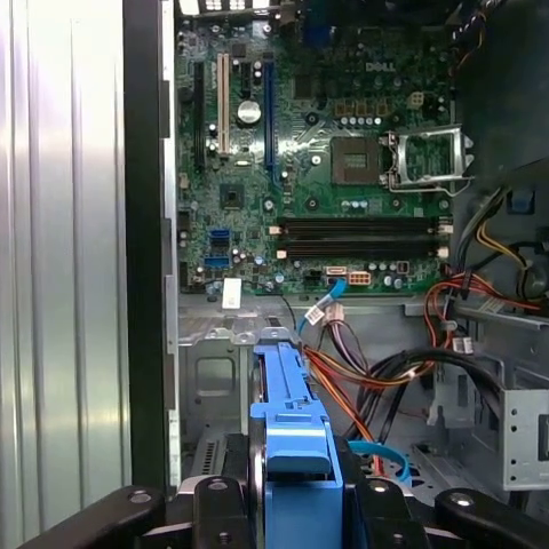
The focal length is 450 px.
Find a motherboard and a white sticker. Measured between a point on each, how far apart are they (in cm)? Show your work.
Motherboard: at (291, 211), depth ≈ 40.6 cm
White sticker: at (231, 285), depth ≈ 35.0 cm
Gap in the image plane ≈ 8.3 cm
Depth gap = 40.6 − 35.0 = 5.6 cm
Distance = √(gap in the image plane² + depth gap²) = √(8.3² + 5.6²) = 10.0 cm
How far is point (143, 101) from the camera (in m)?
0.244
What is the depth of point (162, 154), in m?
0.250
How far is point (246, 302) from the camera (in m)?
0.410
